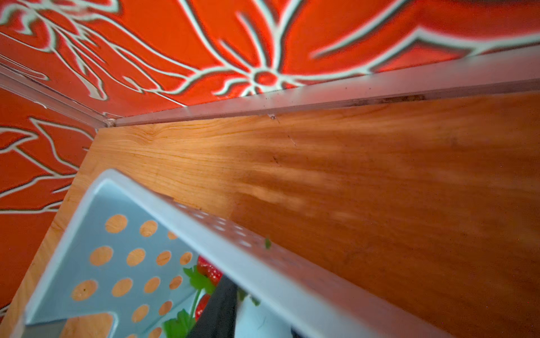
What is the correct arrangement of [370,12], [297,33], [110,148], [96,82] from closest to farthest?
1. [370,12]
2. [297,33]
3. [96,82]
4. [110,148]

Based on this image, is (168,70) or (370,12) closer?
(370,12)

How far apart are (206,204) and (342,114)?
0.435ft

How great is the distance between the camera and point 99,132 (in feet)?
1.474

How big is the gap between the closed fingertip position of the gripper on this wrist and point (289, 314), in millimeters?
53

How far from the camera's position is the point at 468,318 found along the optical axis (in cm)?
7.3

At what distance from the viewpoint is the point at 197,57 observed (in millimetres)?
201

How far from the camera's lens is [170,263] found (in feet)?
0.405

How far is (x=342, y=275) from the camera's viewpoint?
10.0cm

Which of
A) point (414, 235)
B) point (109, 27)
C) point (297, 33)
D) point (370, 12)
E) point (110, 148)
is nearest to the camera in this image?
point (414, 235)

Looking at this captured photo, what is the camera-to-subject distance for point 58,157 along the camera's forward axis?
44.7cm

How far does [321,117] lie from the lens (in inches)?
5.60

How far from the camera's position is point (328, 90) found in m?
0.161

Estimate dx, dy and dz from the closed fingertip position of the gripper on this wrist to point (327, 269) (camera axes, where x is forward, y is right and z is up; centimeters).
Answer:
(0.9, 3.4, -0.3)

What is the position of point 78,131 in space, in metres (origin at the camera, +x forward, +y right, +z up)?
(0.472, -0.465, 0.080)

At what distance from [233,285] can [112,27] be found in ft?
0.860

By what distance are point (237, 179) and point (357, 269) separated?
0.105m

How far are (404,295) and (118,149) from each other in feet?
1.404

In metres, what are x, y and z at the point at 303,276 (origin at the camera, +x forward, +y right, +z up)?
(0.072, 0.015, -0.039)

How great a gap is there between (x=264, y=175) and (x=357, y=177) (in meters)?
0.067

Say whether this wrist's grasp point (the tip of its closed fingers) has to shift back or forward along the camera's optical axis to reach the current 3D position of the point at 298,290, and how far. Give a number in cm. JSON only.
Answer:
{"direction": "back", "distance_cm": 4.8}

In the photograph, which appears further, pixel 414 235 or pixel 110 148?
pixel 110 148

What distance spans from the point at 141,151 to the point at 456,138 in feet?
1.131

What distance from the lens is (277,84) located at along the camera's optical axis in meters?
0.196

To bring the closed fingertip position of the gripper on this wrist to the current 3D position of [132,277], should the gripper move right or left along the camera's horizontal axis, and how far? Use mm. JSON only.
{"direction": "left", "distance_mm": 76}

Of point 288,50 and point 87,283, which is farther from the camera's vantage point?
point 288,50

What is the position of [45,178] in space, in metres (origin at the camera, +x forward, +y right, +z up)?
(0.433, -0.501, -0.028)
